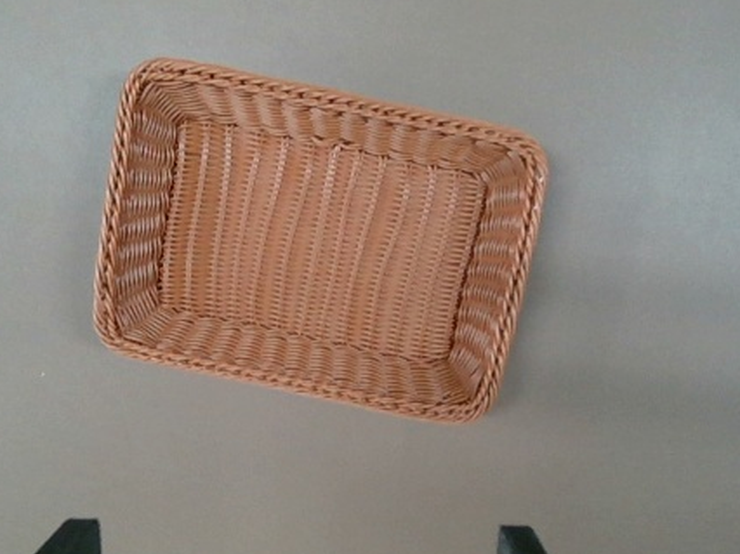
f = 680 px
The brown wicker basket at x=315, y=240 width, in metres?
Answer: 0.243 m
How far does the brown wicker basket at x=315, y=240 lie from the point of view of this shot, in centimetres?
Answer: 60.4 cm
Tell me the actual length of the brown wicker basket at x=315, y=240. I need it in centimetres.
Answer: 34.4 cm
